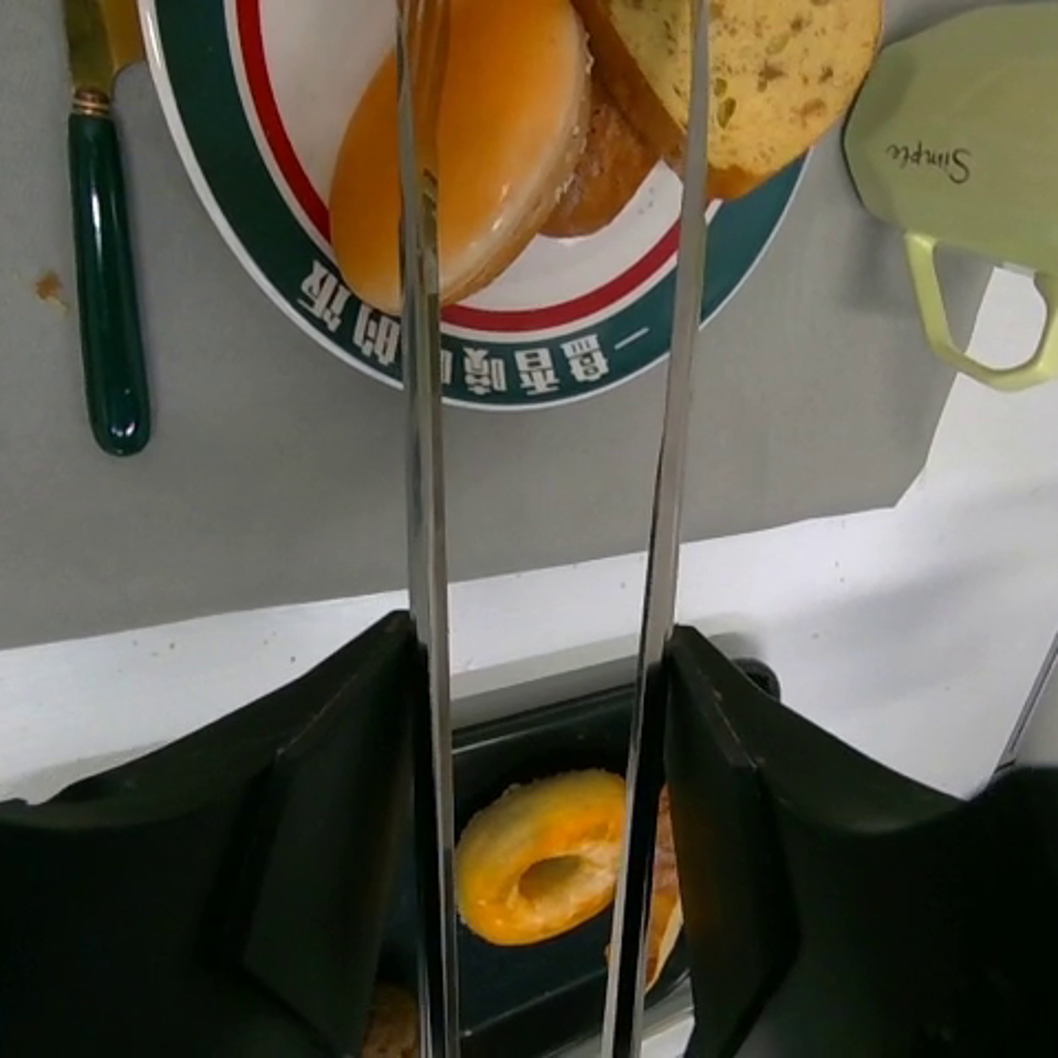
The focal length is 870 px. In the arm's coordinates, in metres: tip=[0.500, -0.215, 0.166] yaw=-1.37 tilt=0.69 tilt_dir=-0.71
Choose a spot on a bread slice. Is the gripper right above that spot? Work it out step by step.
Bread slice: at (750, 78)
Spot straight below the gripper: (298, 412)
Offset right in the picture ≈ 0.084 m
Offset up in the picture ≈ 0.086 m
Picture right, in the arm's axes = (cos(yaw), sin(yaw)) = (cos(-1.37), sin(-1.37)) = (0.199, -0.980)
Picture up, in the arm's axes = (-sin(yaw), cos(yaw)) = (0.980, 0.199)
Move = offset right × picture right + offset up × picture up = 0.084 × (0.199, -0.980) + 0.086 × (0.980, 0.199) = (0.101, -0.065) m
Goal = tip + move = (0.500, -0.215) + (0.101, -0.065) = (0.601, -0.280) m
Length of the move = √(0.101² + (-0.065)²) = 0.120 m
Lined up (within 0.02 m)? 0.120 ≥ 0.02, so no
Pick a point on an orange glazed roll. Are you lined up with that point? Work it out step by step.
Orange glazed roll: at (497, 133)
Spot straight below the gripper: (298, 412)
Offset right in the picture ≈ 0.038 m
Offset up in the picture ≈ 0.074 m
Picture right, in the arm's axes = (cos(yaw), sin(yaw)) = (cos(-1.37), sin(-1.37)) = (0.199, -0.980)
Picture up, in the arm's axes = (-sin(yaw), cos(yaw)) = (0.980, 0.199)
Move = offset right × picture right + offset up × picture up = 0.038 × (0.199, -0.980) + 0.074 × (0.980, 0.199) = (0.080, -0.023) m
Goal = tip + move = (0.500, -0.215) + (0.080, -0.023) = (0.580, -0.238) m
Length of the move = √(0.080² + (-0.023)²) = 0.083 m
Lined up (within 0.02 m)? 0.083 ≥ 0.02, so no
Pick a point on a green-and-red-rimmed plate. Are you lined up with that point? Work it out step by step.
Green-and-red-rimmed plate: at (530, 353)
Spot straight below the gripper: (298, 412)
Offset right in the picture ≈ 0.068 m
Offset up in the picture ≈ 0.010 m
Picture right, in the arm's axes = (cos(yaw), sin(yaw)) = (cos(-1.37), sin(-1.37)) = (0.199, -0.980)
Picture up, in the arm's axes = (-sin(yaw), cos(yaw)) = (0.980, 0.199)
Move = offset right × picture right + offset up × picture up = 0.068 × (0.199, -0.980) + 0.010 × (0.980, 0.199) = (0.023, -0.065) m
Goal = tip + move = (0.500, -0.215) + (0.023, -0.065) = (0.523, -0.280) m
Length of the move = √(0.023² + (-0.065)²) = 0.069 m
Lined up (within 0.02 m)? 0.069 ≥ 0.02, so no
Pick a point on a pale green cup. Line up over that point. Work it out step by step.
Pale green cup: at (1037, 144)
Spot straight below the gripper: (298, 412)
Offset right in the picture ≈ 0.195 m
Offset up in the picture ≈ 0.071 m
Picture right, in the arm's axes = (cos(yaw), sin(yaw)) = (cos(-1.37), sin(-1.37)) = (0.199, -0.980)
Picture up, in the arm's axes = (-sin(yaw), cos(yaw)) = (0.980, 0.199)
Move = offset right × picture right + offset up × picture up = 0.195 × (0.199, -0.980) + 0.071 × (0.980, 0.199) = (0.108, -0.177) m
Goal = tip + move = (0.500, -0.215) + (0.108, -0.177) = (0.608, -0.392) m
Length of the move = √(0.108² + (-0.177)²) = 0.207 m
Lined up to begin with (within 0.02 m)? 0.207 ≥ 0.02, so no
